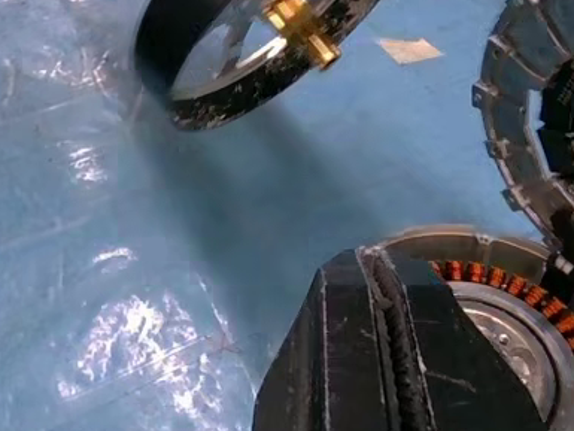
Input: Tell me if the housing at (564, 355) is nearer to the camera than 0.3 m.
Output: yes
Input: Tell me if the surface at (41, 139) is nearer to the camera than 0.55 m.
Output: yes
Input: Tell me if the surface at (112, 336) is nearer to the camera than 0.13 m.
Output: no
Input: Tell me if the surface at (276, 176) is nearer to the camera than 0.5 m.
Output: yes
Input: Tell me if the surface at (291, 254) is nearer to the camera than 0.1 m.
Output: no
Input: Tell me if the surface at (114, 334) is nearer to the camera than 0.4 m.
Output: yes
